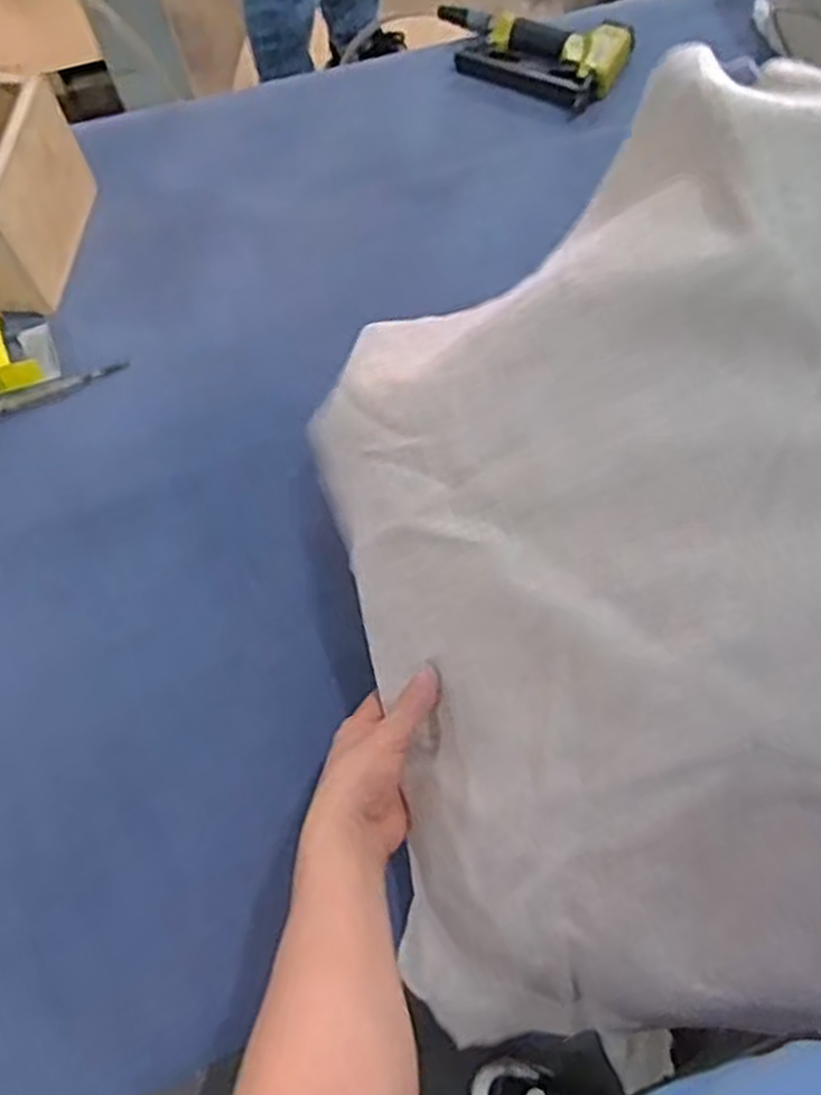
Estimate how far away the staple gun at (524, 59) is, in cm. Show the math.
Edge pixels: (437, 16), (634, 36)
Real span ≈ 24.2 cm
Span in pixels = √((634 − 437)² + (36 − 16)²) = 198 px
Focal length ≈ 850 px
Distance from the camera = focal length × real span / span in pixels = 850 × 24.2 / 198 = 103.9 cm
